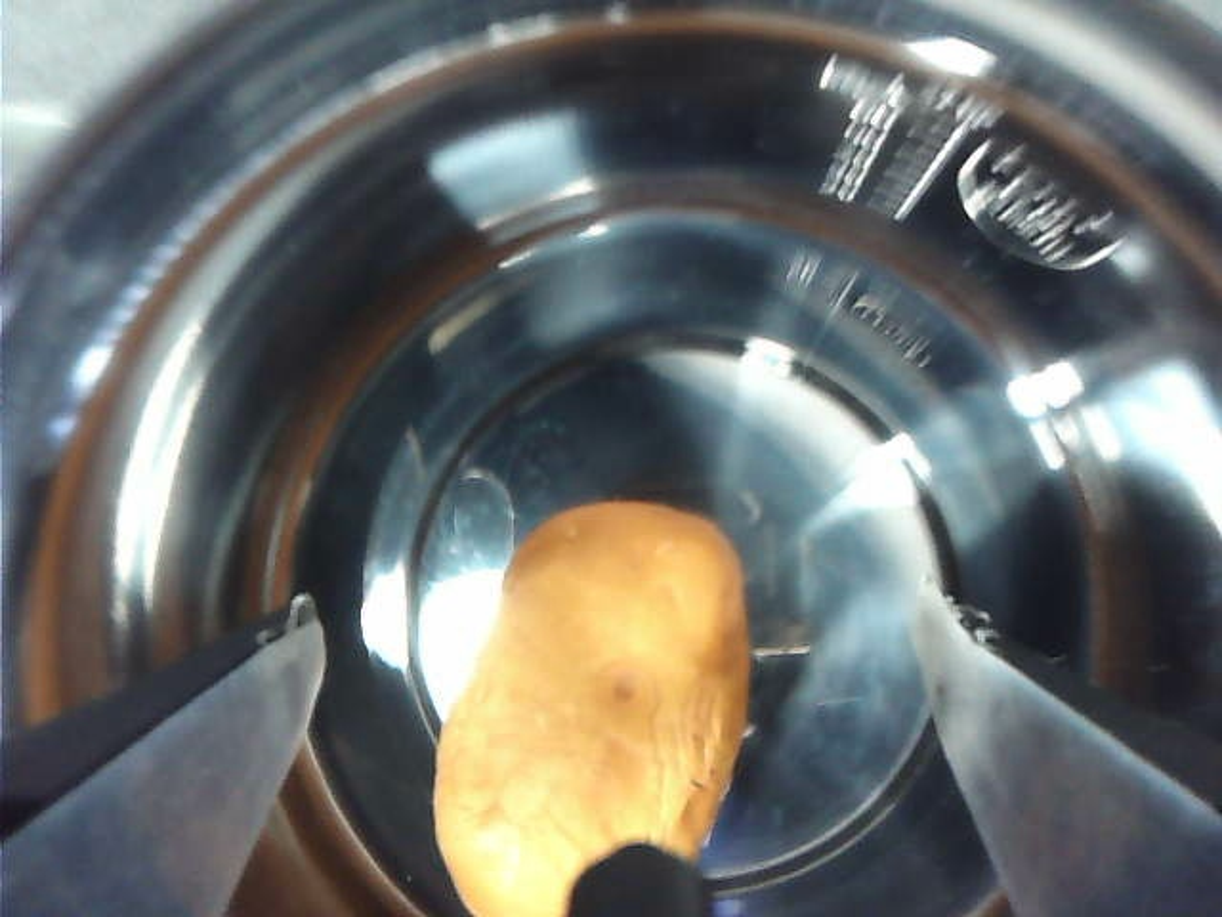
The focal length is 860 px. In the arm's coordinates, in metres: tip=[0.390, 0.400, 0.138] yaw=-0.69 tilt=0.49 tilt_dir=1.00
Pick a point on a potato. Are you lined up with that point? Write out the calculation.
Potato: pixel (602, 709)
Where the gripper would land: (629, 616)
Error right in the image ≈ -0.004 m
Error up in the image ≈ -0.015 m
Image right, in the arm's axes = (cos(yaw), sin(yaw)) = (cos(-0.69), sin(-0.69)) = (0.771, -0.637)
Image up, in the arm's axes = (-sin(yaw), cos(yaw)) = (0.637, 0.771)
Move = error right × image right + error up × image up = -0.004 × (0.771, -0.637) + (-0.015) × (0.637, 0.771) = (-0.013, -0.009) m
New position = tip + move = (0.390, 0.400) + (-0.013, -0.009) = (0.377, 0.391) m
Length of the move = √((-0.013)² + (-0.009)²) = 0.016 m
Lined up (within 0.02 m)? 0.016 < 0.02, so yes
